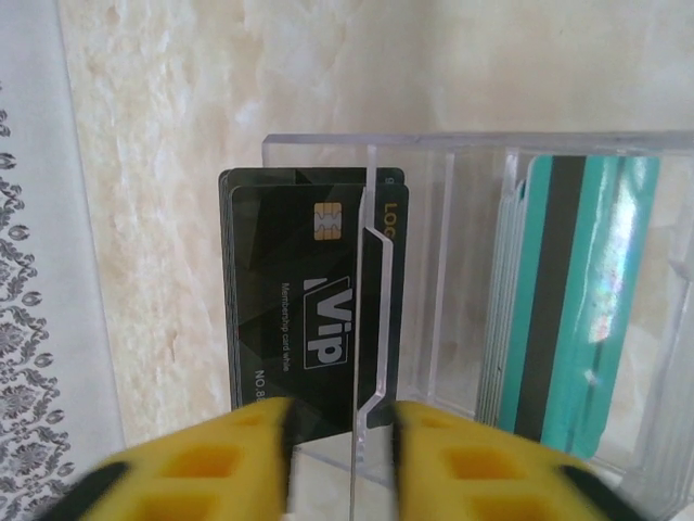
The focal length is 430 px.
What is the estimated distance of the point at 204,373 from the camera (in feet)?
0.965

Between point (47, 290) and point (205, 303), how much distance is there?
20.8 cm

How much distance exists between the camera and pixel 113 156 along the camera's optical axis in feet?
1.029

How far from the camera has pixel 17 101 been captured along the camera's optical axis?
1.133ft

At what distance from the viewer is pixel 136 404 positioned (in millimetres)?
380

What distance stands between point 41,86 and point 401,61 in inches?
13.51

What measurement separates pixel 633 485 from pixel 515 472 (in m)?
0.107

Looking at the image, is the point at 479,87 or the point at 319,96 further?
the point at 319,96

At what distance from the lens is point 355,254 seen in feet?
0.414

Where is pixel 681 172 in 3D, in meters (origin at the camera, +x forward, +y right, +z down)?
(0.114, 0.092, -0.025)

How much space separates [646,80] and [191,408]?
32.0 cm

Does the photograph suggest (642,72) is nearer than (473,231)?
Yes

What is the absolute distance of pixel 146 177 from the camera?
0.948 ft

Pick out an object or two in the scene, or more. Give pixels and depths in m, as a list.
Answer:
- box (466, 143): 0.149 m

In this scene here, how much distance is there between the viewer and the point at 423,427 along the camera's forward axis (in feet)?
0.253

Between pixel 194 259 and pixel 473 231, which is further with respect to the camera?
pixel 194 259

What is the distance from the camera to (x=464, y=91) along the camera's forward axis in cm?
14.6

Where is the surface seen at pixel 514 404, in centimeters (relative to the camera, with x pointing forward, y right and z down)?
(10.2, 4.2, 3.4)
